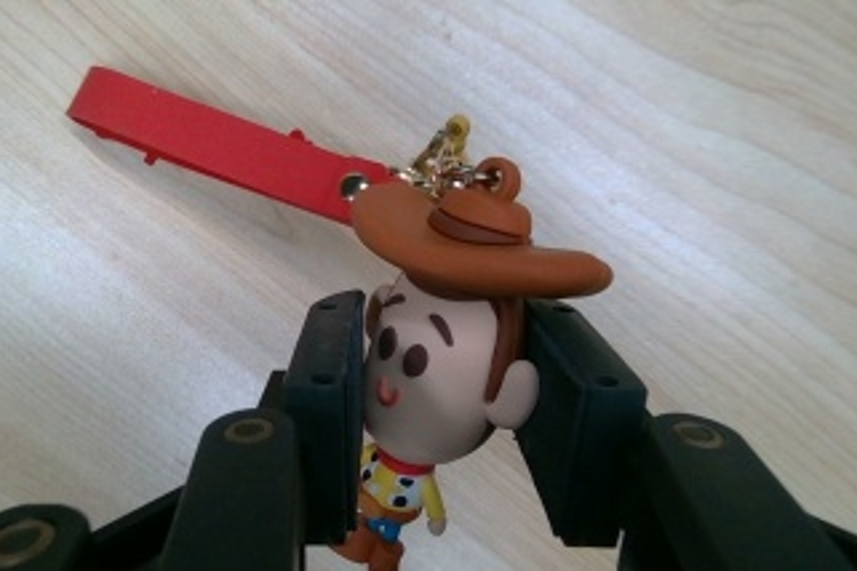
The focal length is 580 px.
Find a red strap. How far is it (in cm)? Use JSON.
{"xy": [273, 164], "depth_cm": 16.2}
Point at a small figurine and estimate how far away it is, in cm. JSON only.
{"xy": [449, 374], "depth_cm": 9.1}
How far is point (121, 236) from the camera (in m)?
0.182
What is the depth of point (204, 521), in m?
0.057
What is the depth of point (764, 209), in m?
0.192
